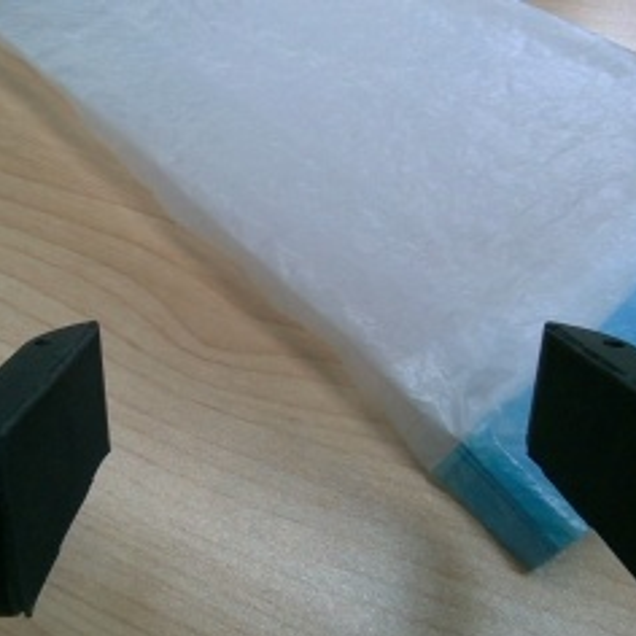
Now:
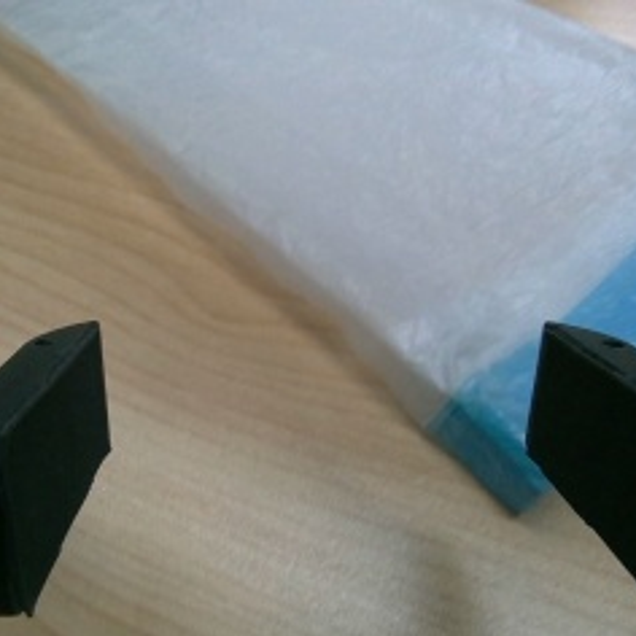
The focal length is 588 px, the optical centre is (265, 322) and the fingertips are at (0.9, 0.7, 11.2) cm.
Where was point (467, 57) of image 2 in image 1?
[472, 63]
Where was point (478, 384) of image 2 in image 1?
[490, 427]
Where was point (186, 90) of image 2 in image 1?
[178, 96]
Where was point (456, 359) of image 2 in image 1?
[466, 399]
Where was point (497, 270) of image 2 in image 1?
[506, 296]
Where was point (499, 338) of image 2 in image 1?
[511, 373]
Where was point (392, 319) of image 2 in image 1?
[396, 353]
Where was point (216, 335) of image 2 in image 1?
[208, 365]
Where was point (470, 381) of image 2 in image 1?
[481, 424]
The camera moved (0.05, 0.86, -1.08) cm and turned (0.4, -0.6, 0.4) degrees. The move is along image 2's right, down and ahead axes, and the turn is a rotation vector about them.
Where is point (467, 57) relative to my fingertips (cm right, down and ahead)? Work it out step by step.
In image 1: (472, 63)
Lens distortion: small
With the camera's turn undone = (472, 63) rotated by (-0.4, 0.6, -0.4) degrees = (476, 65)
Disparity in x = 476 - 467 = 9 px, too small to triangulate
Depth by eye ~ 26.0 cm
Right of the camera = (x - centre x) * depth / focal length = (467 - 265) * 26.0 / 588 = 8.9 cm
Down from the camera = (y - centre y) * depth / focal length = (57 - 322) * 26.0 / 588 = -11.7 cm
Offset = (right, down, depth) - fingertips = (8.9, -11.7, 26.0) - (0.9, 0.7, 11.2) = (8.0, -12.4, 14.8) cm
If I closed now, would that point be between the fingertips? no
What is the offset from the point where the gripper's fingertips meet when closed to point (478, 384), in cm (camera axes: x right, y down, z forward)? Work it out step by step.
In image 1: (490, 427)
Lens distortion: small
With the camera's turn undone = (490, 427) rotated by (-0.4, 0.6, -0.4) degrees = (498, 430)
Disparity in y = 430 - 384 = 46 px
Pixels from centre = 430 - 322 = 108 px
Depth = (focal length * move down - pixels from centre * move ahead) / disparity = (588 * 0.86 - 108 * (-1.08)) / 46 = (505.68 - (-116.64)) / 46 = 622.32 / 46 = 13.5 cm
Right of the camera = (x - centre x) * depth / focal length = (478 - 265) * 13.5 / 588 = 4.9 cm
Down from the camera = (y - centre y) * depth / focal length = (384 - 322) * 13.5 / 588 = 1.4 cm
Offset = (right, down, depth) - fingertips = (4.9, 1.4, 13.5) - (0.9, 0.7, 11.2) = (4.0, 0.7, 2.3) cm
If I closed now, would that point be between the fingertips? no
